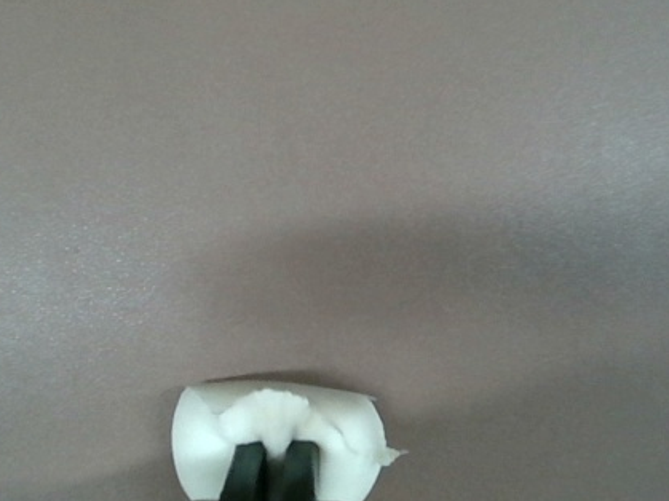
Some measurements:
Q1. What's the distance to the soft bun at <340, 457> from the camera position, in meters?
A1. 0.160

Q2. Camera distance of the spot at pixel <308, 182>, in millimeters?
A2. 184

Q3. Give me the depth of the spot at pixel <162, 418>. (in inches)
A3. 7.0

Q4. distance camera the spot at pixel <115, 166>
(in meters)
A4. 0.179

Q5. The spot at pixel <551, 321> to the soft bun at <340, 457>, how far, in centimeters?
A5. 7.7

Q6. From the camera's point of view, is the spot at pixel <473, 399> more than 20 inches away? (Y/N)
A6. N

